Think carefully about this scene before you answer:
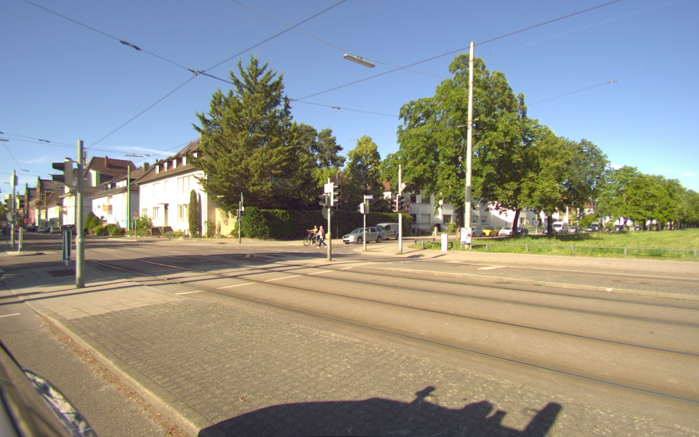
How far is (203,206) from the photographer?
3792 centimetres

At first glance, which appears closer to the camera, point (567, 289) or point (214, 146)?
point (567, 289)

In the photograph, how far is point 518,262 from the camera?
50.1 ft

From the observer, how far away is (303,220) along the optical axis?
36.1 metres

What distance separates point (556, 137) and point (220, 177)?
2570 centimetres

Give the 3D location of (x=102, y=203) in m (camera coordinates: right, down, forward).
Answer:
(-45.63, -2.63, 68.44)

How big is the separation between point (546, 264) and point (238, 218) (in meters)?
27.4

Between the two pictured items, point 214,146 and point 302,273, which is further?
point 214,146

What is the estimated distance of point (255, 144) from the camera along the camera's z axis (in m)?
32.7

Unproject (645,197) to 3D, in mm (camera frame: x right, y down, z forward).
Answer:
(55019, -3458, 66302)

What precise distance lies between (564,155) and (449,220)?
3705 cm

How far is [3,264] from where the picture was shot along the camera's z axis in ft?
48.2

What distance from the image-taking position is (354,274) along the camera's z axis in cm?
1074

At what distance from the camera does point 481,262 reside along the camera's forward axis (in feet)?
52.1

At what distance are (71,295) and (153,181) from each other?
46.4 m

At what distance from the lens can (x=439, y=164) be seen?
23.2m

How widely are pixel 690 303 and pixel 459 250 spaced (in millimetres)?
14081

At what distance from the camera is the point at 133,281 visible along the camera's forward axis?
9.50 metres

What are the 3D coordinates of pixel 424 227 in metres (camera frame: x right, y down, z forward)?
(12.29, 1.46, 55.52)

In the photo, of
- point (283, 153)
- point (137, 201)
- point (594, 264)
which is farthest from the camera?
point (137, 201)

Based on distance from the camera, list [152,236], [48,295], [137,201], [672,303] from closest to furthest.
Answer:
[672,303] < [48,295] < [152,236] < [137,201]

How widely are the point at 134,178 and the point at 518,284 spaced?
66.6 m
